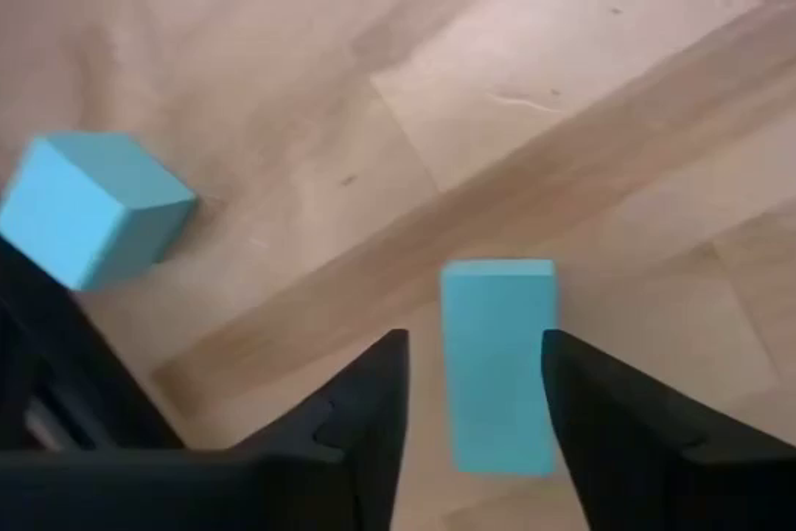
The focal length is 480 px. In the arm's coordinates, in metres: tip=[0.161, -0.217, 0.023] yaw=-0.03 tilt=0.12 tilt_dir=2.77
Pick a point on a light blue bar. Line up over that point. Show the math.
Light blue bar: pixel (497, 362)
Spot straight below the gripper: (473, 323)
Gap right in the image ≈ 0.006 m
Gap up in the image ≈ -0.011 m
Image right, in the arm's axes = (cos(yaw), sin(yaw)) = (cos(-0.03), sin(-0.03)) = (1.000, -0.030)
Image up, in the arm's axes = (-sin(yaw), cos(yaw)) = (0.030, 1.000)
Move = gap right × image right + gap up × image up = 0.006 × (1.000, -0.030) + (-0.011) × (0.030, 1.000) = (0.006, -0.011) m
Goal = tip + move = (0.161, -0.217) + (0.006, -0.011) = (0.167, -0.228) m
Distance to move = √(0.006² + (-0.011)²) = 0.013 m
Lined up already (within 0.02 m)? 0.013 < 0.02, so yes
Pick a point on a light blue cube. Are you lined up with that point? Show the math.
Light blue cube: pixel (92, 207)
Spot straight below the gripper: (473, 323)
Gap right in the image ≈ -0.095 m
Gap up in the image ≈ 0.031 m
Image right, in the arm's axes = (cos(yaw), sin(yaw)) = (cos(-0.03), sin(-0.03)) = (1.000, -0.030)
Image up, in the arm's axes = (-sin(yaw), cos(yaw)) = (0.030, 1.000)
Move = gap right × image right + gap up × image up = -0.095 × (1.000, -0.030) + 0.031 × (0.030, 1.000) = (-0.094, 0.034) m
Goal = tip + move = (0.161, -0.217) + (-0.094, 0.034) = (0.067, -0.183) m
Distance to move = √((-0.094)² + 0.034²) = 0.100 m
Lined up (within 0.02 m)? 0.100 ≥ 0.02, so no
